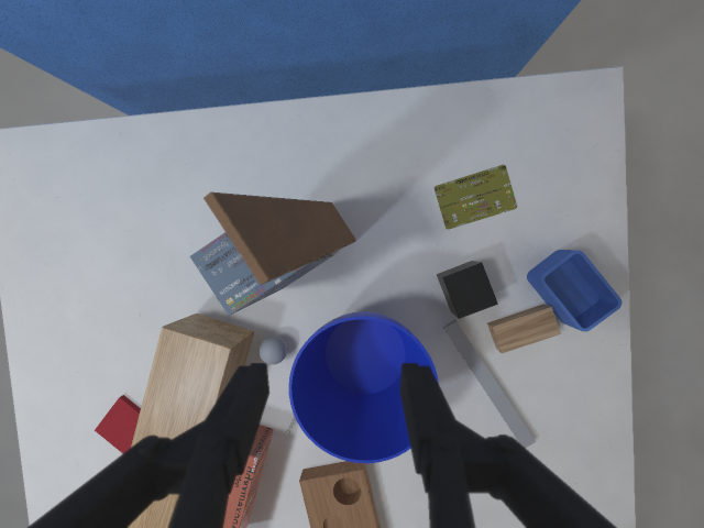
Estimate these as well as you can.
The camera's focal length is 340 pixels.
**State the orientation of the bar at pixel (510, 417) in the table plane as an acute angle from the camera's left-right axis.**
about 56°

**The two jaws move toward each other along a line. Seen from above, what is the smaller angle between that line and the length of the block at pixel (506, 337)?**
about 20°

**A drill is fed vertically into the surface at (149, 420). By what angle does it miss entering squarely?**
about 0°

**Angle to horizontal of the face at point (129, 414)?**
about 2°

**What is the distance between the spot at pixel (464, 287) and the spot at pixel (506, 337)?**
about 83mm

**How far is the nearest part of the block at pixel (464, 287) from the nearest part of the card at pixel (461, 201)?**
about 44mm

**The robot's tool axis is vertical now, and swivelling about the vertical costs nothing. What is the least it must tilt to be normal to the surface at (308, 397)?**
about 81°

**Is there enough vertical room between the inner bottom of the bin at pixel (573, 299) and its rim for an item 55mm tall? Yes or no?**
no

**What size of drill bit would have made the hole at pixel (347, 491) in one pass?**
about 34mm

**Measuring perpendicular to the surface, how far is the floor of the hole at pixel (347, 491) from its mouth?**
about 19mm

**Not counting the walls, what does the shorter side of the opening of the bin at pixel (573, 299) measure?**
about 47mm

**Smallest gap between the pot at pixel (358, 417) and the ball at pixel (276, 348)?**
about 37mm

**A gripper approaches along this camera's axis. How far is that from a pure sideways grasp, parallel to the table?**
about 85°

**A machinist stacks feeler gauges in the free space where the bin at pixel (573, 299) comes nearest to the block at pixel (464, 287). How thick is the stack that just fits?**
about 52mm

